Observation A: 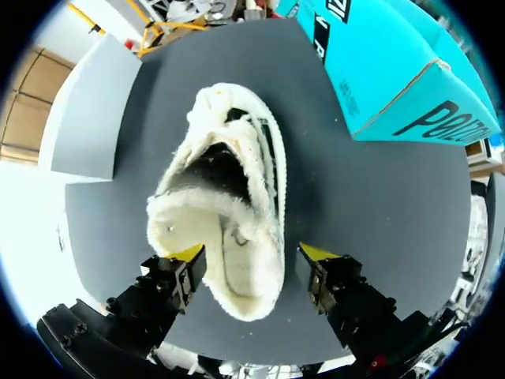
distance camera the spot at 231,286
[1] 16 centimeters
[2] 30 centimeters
[1]
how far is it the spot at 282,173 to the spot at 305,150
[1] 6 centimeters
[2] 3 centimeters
[1]
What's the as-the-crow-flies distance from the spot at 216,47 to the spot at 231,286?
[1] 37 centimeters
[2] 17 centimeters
[1]
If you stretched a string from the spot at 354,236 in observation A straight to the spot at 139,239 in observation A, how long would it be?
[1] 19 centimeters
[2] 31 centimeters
[2]
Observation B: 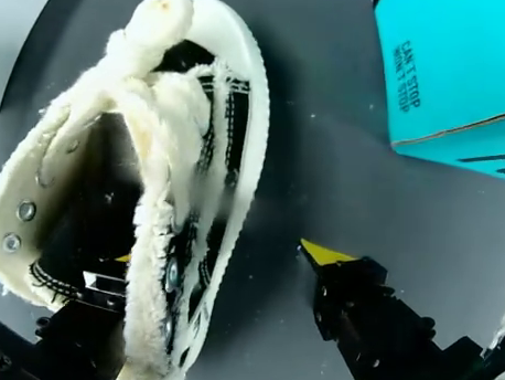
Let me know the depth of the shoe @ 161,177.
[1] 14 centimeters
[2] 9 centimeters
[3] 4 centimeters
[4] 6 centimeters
[4]
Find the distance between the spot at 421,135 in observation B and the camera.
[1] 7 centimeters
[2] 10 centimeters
[2]
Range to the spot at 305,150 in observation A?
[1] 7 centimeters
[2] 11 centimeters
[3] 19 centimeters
[3]
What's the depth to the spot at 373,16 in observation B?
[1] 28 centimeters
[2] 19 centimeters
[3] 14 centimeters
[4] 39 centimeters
[3]
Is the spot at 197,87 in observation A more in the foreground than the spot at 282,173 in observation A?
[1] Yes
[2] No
[2]
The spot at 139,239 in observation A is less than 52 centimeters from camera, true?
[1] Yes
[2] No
[1]
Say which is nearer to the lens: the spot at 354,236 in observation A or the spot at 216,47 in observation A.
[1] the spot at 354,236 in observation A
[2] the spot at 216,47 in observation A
[1]
